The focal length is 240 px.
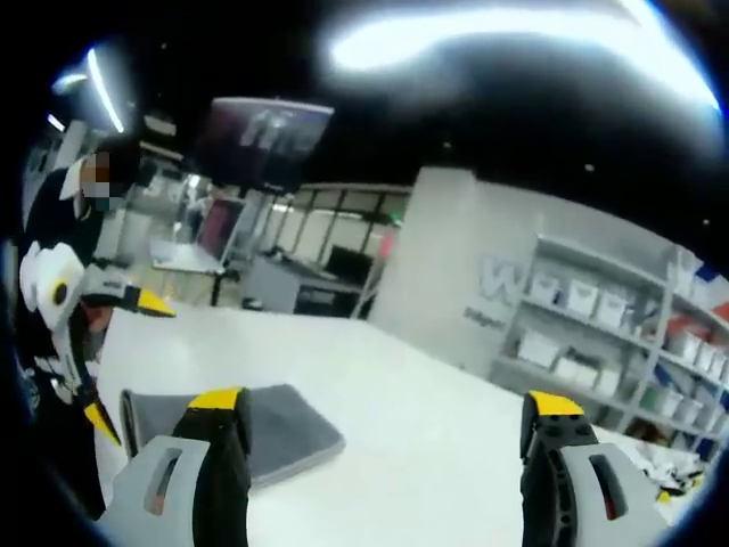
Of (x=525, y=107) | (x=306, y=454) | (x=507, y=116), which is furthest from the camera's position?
(x=507, y=116)

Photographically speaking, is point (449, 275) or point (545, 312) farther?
point (449, 275)

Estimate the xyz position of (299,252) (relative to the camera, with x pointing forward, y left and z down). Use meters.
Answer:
(4.923, 1.747, -0.709)

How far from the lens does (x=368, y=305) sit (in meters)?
3.157

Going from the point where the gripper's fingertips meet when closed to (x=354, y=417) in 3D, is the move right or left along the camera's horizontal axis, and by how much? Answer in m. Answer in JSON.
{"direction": "left", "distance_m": 0.064}

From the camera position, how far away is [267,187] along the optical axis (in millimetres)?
676

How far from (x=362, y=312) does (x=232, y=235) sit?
256.1 centimetres

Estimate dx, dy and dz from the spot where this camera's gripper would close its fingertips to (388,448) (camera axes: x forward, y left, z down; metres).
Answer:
(0.242, -0.004, 0.244)

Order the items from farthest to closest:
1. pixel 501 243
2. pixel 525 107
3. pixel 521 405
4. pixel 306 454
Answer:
1. pixel 501 243
2. pixel 525 107
3. pixel 521 405
4. pixel 306 454

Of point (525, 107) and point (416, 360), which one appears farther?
point (525, 107)

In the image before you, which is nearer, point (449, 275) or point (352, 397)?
point (352, 397)

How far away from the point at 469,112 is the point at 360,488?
2836mm

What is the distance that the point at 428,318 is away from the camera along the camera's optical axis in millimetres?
2803

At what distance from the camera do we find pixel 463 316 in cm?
261.1

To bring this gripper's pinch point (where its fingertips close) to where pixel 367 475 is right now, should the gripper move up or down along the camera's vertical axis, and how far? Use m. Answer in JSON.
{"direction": "down", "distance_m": 0.237}

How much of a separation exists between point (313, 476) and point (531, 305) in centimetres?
259.8

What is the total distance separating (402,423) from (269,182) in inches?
31.00

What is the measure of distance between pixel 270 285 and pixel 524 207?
3.034m

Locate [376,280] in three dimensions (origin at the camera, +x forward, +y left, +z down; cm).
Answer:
(299.8, 5.0, -5.6)

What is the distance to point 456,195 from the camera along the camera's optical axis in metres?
2.754

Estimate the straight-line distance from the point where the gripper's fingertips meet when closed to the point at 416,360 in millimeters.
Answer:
874

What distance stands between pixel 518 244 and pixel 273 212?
567.5cm

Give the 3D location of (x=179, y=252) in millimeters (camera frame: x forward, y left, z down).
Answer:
(640, 729, -120)

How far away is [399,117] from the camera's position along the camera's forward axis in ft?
7.915

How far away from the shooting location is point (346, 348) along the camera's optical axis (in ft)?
2.717

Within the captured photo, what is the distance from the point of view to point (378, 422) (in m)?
0.450

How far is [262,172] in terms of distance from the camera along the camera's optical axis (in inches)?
26.17
